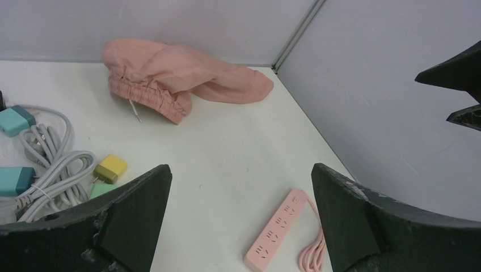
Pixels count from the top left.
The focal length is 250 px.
- How far from the tips of my gripper is the pink power strip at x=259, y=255?
- About 0.38 meters.
- What's the remaining forward stroke to the yellow plug?
- About 0.16 meters.
- gripper to the yellow plug: go left or go right?
- Left.
